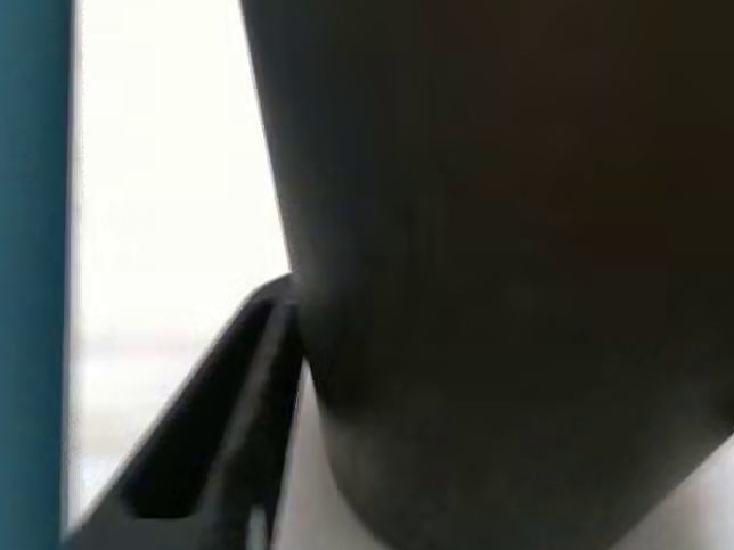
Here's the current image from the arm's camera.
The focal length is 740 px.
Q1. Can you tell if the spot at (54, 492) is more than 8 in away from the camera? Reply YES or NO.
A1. YES

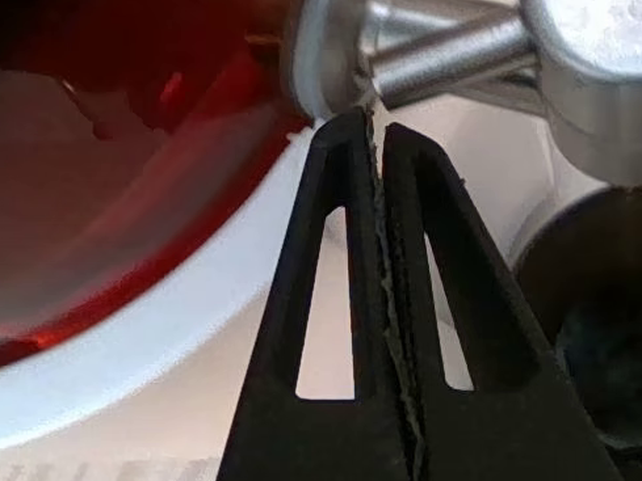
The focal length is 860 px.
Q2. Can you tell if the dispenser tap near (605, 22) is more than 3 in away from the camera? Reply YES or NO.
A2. YES

